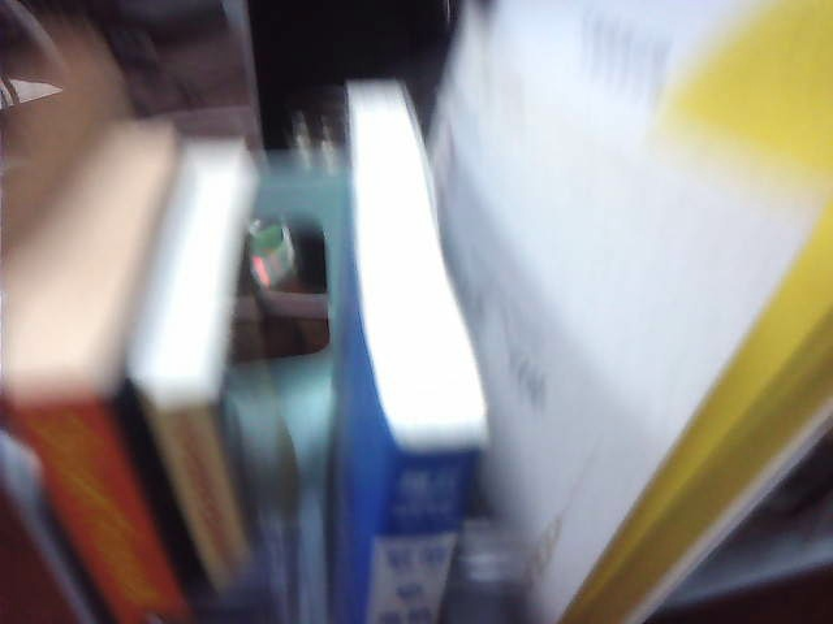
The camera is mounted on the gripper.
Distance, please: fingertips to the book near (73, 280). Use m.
0.099
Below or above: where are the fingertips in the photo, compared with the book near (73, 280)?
below
